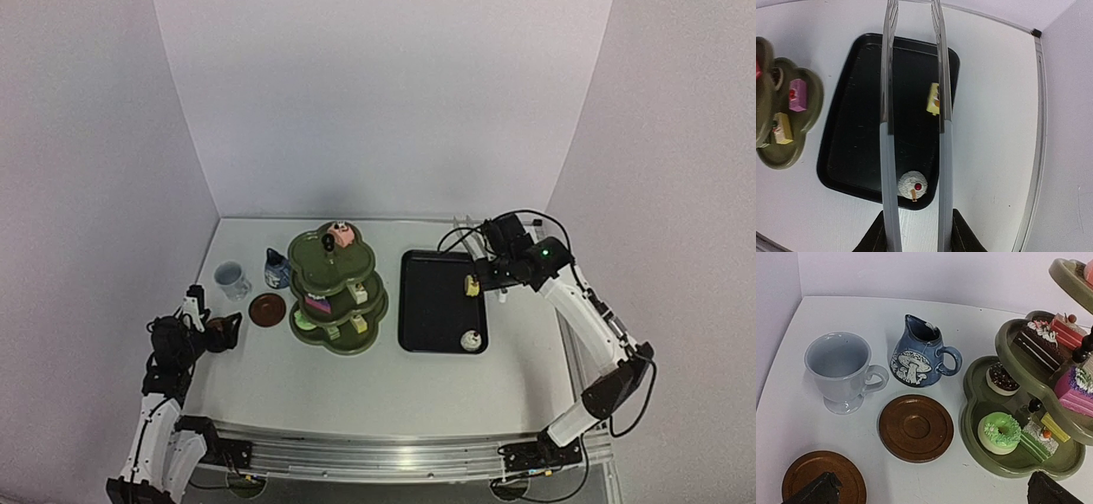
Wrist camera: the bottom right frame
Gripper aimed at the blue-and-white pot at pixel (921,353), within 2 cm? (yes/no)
no
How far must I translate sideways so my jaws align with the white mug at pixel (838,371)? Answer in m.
left: 0.141 m
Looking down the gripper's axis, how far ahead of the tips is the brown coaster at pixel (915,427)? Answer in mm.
193 mm
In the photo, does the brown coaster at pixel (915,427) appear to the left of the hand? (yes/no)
yes
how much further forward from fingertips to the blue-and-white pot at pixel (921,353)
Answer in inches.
10.2 in
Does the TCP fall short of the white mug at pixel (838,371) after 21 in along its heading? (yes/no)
no
